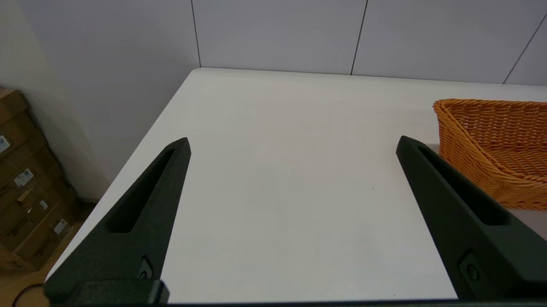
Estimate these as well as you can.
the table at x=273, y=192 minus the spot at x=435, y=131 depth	-147 mm
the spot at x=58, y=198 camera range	943 mm
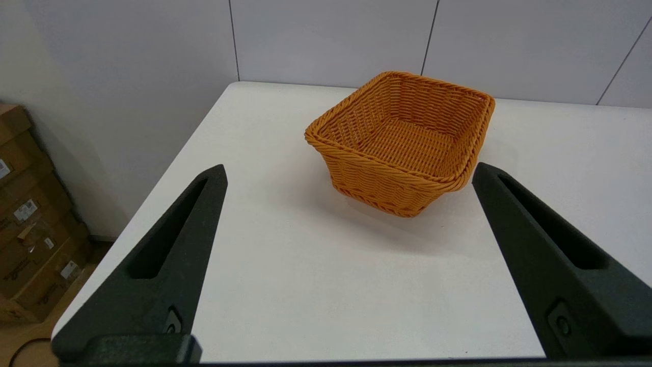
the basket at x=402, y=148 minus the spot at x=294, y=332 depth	243 mm
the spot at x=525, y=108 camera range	693 mm
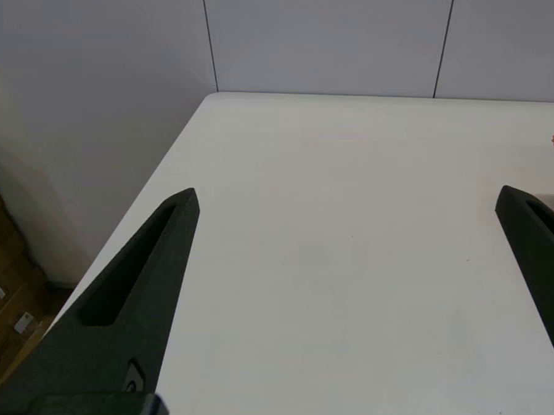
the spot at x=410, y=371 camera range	300 mm
